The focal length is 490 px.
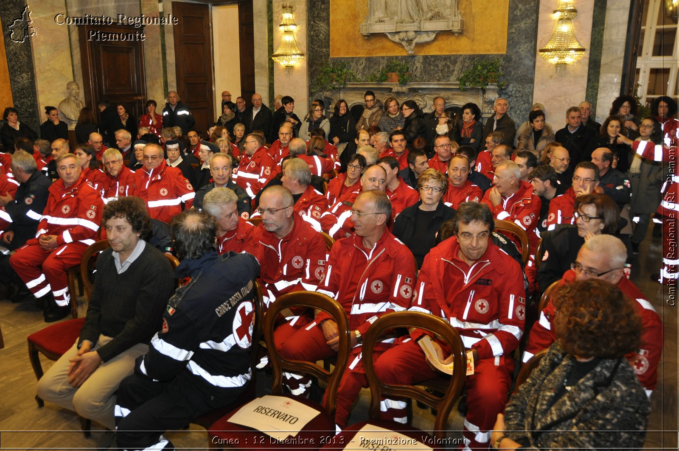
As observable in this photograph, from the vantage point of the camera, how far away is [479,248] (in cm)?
268

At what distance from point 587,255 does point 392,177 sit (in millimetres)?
2711

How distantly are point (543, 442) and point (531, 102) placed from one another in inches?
335

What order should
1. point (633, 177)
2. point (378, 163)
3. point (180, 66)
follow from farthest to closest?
point (180, 66)
point (633, 177)
point (378, 163)

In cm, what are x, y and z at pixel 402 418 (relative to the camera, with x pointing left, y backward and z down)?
(-33, -253, 100)

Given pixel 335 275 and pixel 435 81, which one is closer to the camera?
pixel 335 275

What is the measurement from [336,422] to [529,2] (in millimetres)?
8826

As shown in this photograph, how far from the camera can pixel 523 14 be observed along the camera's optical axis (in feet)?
29.3

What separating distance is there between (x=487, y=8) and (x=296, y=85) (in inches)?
177

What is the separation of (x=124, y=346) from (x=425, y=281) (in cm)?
173

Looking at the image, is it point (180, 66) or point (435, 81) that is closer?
point (435, 81)

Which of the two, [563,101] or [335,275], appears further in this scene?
[563,101]

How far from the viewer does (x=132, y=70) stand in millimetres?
12188

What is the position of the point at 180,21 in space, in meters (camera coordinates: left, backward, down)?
(4.00, -12.25, -5.16)

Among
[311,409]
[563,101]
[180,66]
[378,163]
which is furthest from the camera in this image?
[180,66]

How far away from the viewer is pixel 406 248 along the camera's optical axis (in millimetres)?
3039

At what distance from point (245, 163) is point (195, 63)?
23.6 ft

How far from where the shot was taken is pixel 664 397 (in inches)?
126

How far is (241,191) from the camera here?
5023 mm

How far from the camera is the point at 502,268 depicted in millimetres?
2678

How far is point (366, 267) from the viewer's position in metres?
3.01

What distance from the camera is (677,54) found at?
2.20 metres

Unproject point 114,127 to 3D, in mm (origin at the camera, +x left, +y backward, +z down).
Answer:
(4699, -10141, -2037)
